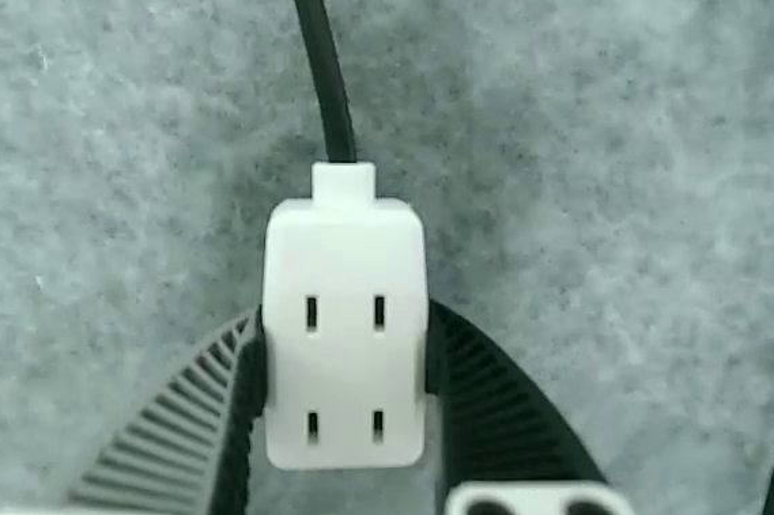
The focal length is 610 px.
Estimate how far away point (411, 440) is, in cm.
12.0
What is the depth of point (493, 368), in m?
0.106
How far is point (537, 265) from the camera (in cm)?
14.8
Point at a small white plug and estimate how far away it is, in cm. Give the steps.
Position in the image: (344, 295)
Edge pixels: (345, 165), (345, 468)
Size in pixels = 468 - 165 = 303 px
True size ≈ 5.8 cm
Distance = focal length × true size / size in pixels = 610 × 5.8 / 303 = 11.7 cm
